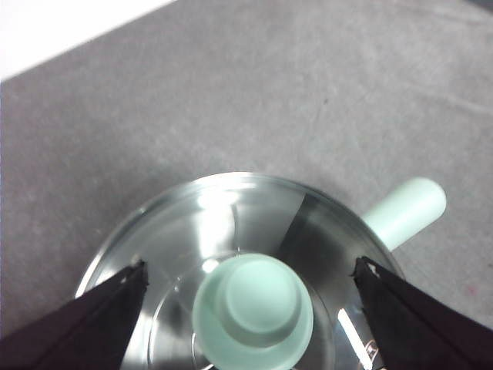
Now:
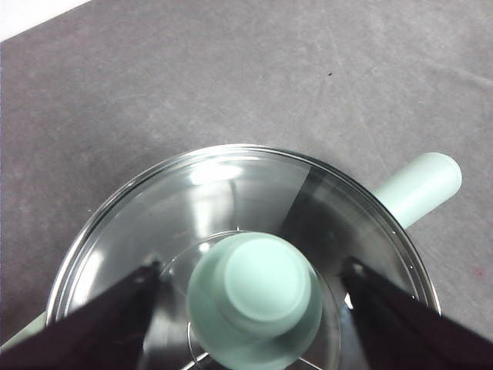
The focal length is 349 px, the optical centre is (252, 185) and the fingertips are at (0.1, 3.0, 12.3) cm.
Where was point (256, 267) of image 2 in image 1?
[254, 286]
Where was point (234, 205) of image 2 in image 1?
[235, 227]
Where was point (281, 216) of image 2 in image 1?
[279, 238]
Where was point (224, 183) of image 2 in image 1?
[226, 208]
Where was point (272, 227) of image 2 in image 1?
[270, 247]
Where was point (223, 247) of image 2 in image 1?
[224, 267]
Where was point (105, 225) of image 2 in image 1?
[119, 247]
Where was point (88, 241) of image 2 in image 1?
[104, 262]
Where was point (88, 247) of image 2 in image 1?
[105, 268]
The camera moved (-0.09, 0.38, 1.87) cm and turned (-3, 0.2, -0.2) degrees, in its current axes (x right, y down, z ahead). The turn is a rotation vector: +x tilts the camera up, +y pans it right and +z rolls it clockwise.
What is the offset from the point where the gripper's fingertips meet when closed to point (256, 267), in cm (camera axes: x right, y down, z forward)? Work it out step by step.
Match in image 1: (254, 286)
Lens distortion: small
With the camera's turn undone = (254, 286) rotated by (3, -0.2, 0.2) degrees = (252, 266)
Disparity in x = 252 − 256 = -4 px, too small to triangulate
Depth ≈ 11.1 cm
Right of the camera = (x − centre x) × depth / focal length = (256 − 252) × 11.1 / 349 = 0.1 cm
Down from the camera = (y − centre y) × depth / focal length = (267 − 185) × 11.1 / 349 = 2.6 cm
From the fingertips = (right, down, depth) − fingertips = (0.1, 2.6, 11.1) − (0.1, 3.0, 12.3) = (0.0, -0.4, -1.2) cm
If I closed now, would that point be between the fingertips? yes
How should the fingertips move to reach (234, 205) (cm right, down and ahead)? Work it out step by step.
Match in image 1: (235, 227)
Lens distortion: small
With the camera's turn undone = (235, 227) rotated by (3, -0.2, 0.2) degrees = (234, 209)
Disparity in y = 209 − 205 = 4 px, too small to triangulate
Depth ≈ 18.3 cm
Right of the camera = (x − centre x) × depth / focal length = (234 − 252) × 18.3 / 349 = -0.9 cm
Down from the camera = (y − centre y) × depth / focal length = (205 − 185) × 18.3 / 349 = 1.0 cm
From the fingertips = (right, down, depth) − fingertips = (-0.9, 1.0, 18.3) − (0.1, 3.0, 12.3) = (-1.0, -2.0, 6.0) cm
If I closed now, would that point be between the fingertips? no
